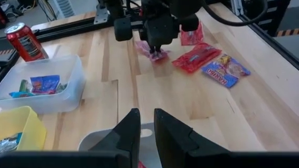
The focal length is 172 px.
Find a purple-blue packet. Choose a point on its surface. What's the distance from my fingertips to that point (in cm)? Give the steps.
Where the fingertips would meet: at (147, 115), depth ≈ 11.0 cm
Purple-blue packet: at (226, 70), depth ≈ 36.2 cm
Forward = object depth - fingertip depth = 36.2 - 11.0 = 25.2 cm
Right of the fingertips ≈ 19.0 cm
Down from the fingertips ≈ -5.2 cm
Total distance = √(forward² + right² + down²) = √(25.2² + 19.0² + (-5.2)²) = 32.0 cm
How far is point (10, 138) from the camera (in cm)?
33.4
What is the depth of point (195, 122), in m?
0.30
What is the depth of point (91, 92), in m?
0.41
